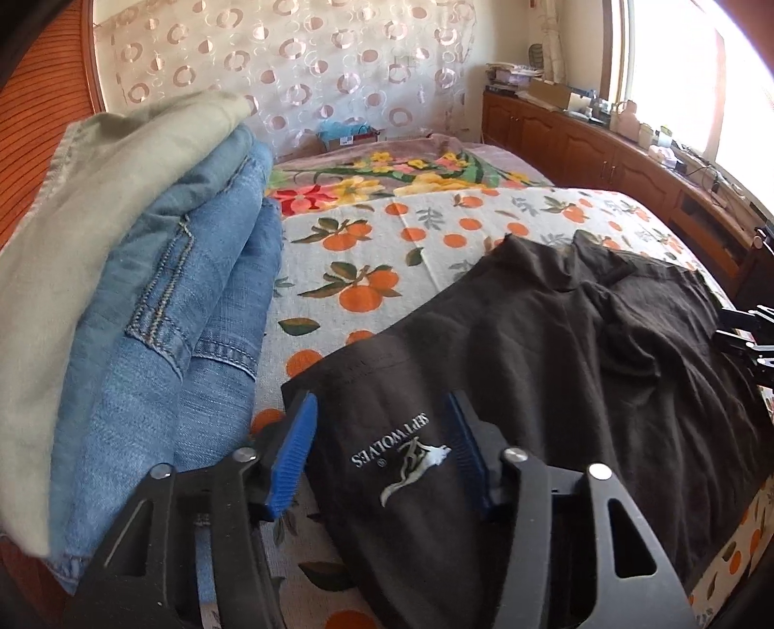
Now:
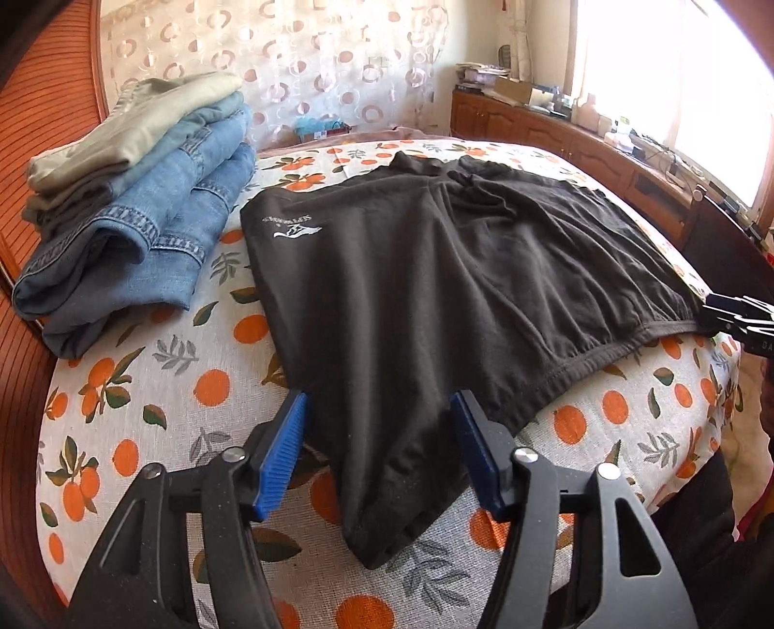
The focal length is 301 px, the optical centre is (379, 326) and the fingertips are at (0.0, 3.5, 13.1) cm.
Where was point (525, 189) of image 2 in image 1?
[648, 296]
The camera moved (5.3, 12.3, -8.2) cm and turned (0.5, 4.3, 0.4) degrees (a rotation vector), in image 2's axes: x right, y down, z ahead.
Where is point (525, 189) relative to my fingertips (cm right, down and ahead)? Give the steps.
Match in image 1: (648, 296)
Lens distortion: too large to triangulate
Depth by eye ≈ 25.9 cm
Right of the camera ≈ 14.9 cm
Down from the camera ≈ -14.0 cm
Offset = (right, down, depth) - fingertips = (14.9, -14.0, 25.9) - (0.0, 3.5, 13.1) = (14.9, -17.5, 12.8) cm
Is that point where the fingertips would close? no
